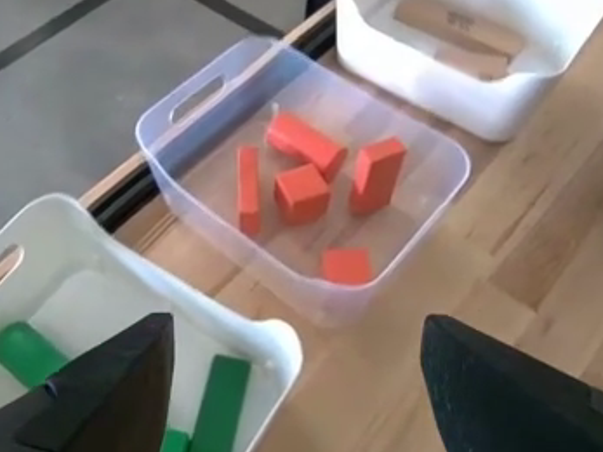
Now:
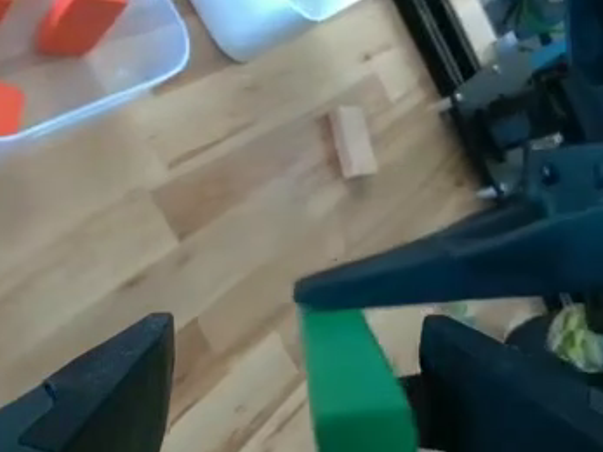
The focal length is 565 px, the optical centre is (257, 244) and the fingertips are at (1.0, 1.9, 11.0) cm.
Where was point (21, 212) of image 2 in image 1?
[399, 334]
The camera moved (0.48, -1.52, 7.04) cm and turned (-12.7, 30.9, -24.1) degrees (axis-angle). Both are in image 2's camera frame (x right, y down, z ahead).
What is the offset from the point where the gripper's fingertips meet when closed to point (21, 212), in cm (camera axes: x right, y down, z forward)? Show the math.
Match in image 1: (399, 334)
Lens distortion: small
Without the rotation = (399, 334) rotated by (12.7, -30.9, 24.1) degrees = (71, 194)
Disparity in x = 71 - 21 = 50 px
Pixels from centre = 71 - 257 = -186 px
Depth = (focal length · move right - pixels from centre · move ahead) / disparity = (565 · 0.48 - (-186) · 7.04) / 50 = (271.2 - (-1309.44)) / 50 = 1580.64 / 50 = 31.6 cm
Right of the camera = (x - centre x) · depth / focal length = (21 - 257) · 31.6 / 565 = -13.2 cm
Down from the camera = (y - centre y) · depth / focal length = (212 - 244) · 31.6 / 565 = -1.8 cm
Offset = (right, down, depth) - fingertips = (-13.2, -1.8, 31.6) - (1.0, 1.9, 11.0) = (-14.2, -3.7, 20.6) cm
Is that point where the fingertips would close? no
